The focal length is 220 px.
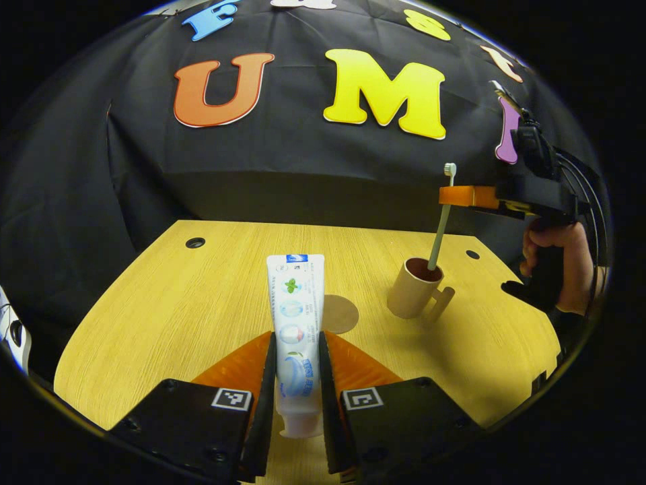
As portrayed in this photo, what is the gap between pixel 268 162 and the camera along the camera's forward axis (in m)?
0.51

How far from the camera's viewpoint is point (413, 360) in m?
0.25

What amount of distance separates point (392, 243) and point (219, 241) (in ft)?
1.48

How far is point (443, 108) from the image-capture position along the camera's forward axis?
42.9 centimetres

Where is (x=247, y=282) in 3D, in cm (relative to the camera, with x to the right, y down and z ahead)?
(-13.9, 8.4, 37.4)

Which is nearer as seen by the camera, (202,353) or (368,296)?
(202,353)

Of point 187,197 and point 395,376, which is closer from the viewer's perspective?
point 395,376

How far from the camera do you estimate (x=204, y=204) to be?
548 mm

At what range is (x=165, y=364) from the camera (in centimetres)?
18.9

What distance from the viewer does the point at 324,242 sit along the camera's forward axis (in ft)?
1.76

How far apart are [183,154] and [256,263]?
0.41 meters

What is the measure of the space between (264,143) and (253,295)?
41.4 centimetres

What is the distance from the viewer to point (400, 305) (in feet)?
1.08

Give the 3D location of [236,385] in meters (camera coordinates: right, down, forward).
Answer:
(-0.037, 0.074, 0.071)

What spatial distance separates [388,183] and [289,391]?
22.67 inches

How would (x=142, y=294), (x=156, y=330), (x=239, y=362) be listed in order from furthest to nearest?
(x=142, y=294) > (x=156, y=330) > (x=239, y=362)

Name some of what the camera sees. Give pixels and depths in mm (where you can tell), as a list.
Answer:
- toothpaste (296,323): 128 mm
- toothbrush (441,222)
- cup (414,288): 302 mm
- tabletop (175,303): 293 mm
- round coaster (340,314): 332 mm

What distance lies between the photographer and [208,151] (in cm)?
46.7
